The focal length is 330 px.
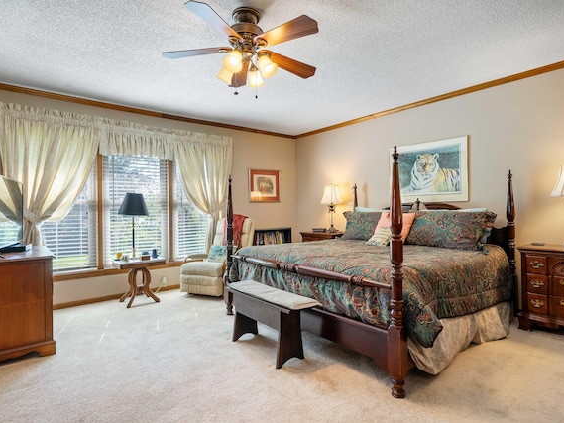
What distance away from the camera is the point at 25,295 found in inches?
104

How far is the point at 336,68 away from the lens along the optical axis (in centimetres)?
334

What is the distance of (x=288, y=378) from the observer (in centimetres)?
230

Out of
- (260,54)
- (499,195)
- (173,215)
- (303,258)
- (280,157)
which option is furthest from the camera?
(280,157)

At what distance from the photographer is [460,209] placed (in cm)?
399

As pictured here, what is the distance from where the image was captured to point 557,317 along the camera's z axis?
2951mm

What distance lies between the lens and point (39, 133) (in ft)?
12.6

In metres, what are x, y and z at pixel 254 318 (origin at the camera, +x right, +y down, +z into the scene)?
(-0.23, 0.90, 2.80)

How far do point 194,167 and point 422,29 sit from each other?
353cm

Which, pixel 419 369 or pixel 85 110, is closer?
pixel 419 369

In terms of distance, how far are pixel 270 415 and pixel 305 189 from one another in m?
4.62

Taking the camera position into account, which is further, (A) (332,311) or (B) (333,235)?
(B) (333,235)

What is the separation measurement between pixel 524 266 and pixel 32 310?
14.2ft

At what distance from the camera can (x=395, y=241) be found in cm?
213

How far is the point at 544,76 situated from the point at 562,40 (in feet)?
2.20

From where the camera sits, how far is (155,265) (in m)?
4.41

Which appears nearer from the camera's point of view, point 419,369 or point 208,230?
point 419,369

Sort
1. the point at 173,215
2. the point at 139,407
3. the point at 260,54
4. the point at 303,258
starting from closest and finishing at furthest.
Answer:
the point at 139,407 < the point at 260,54 < the point at 303,258 < the point at 173,215

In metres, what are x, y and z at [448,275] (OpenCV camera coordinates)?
(1.26, 0.49, 2.52)

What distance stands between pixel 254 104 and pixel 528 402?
158 inches

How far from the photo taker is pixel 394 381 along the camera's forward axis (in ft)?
6.83

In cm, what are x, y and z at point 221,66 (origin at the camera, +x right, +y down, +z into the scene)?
(-59, -140, 324)

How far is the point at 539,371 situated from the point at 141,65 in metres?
4.14
